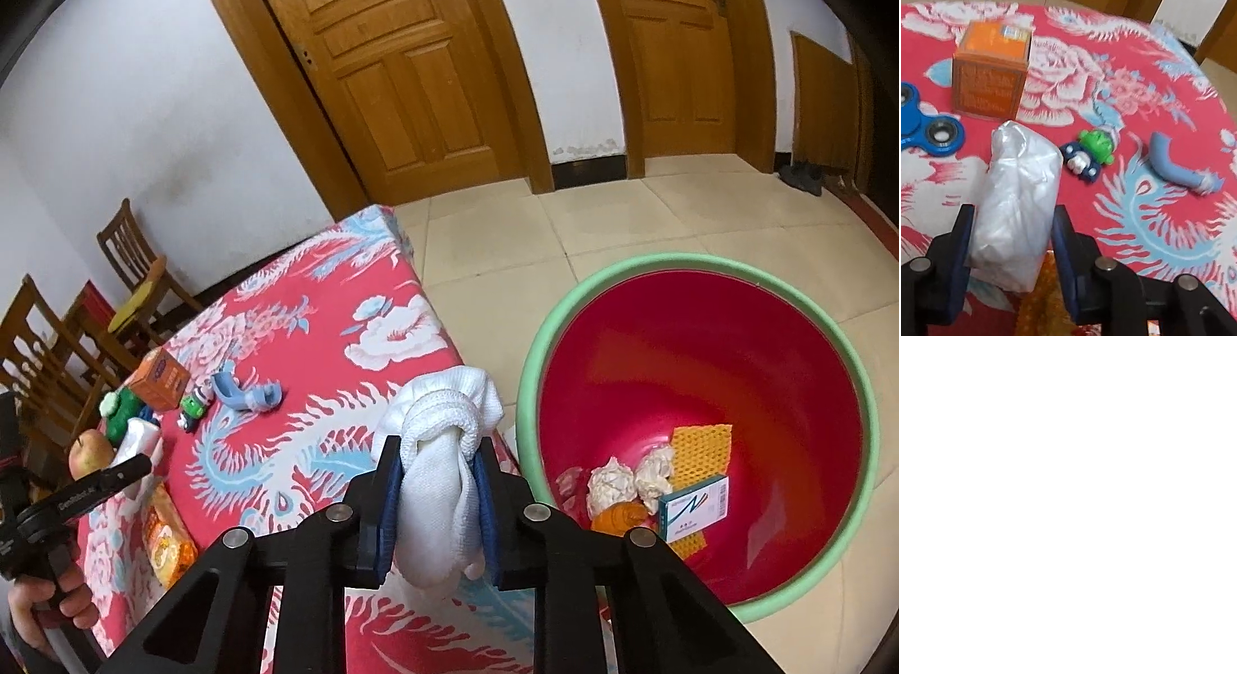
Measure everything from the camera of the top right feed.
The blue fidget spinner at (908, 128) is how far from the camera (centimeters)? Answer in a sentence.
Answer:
In camera coordinates, the blue fidget spinner at (908, 128) has a depth of 14.4 cm.
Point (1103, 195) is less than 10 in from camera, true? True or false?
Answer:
True.
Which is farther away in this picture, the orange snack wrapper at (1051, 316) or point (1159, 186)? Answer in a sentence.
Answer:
Comparing point (1159, 186) and the orange snack wrapper at (1051, 316), the more distant object is point (1159, 186).
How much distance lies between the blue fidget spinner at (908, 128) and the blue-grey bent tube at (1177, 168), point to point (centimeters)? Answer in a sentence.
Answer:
Going straight from the blue fidget spinner at (908, 128) to the blue-grey bent tube at (1177, 168) covers 18.6 cm.
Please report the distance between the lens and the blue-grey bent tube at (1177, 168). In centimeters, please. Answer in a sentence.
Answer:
The camera sees the blue-grey bent tube at (1177, 168) at a depth of 19.5 cm.
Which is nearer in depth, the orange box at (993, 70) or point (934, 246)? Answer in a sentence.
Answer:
Between the orange box at (993, 70) and point (934, 246), the one more in the foreground is point (934, 246).
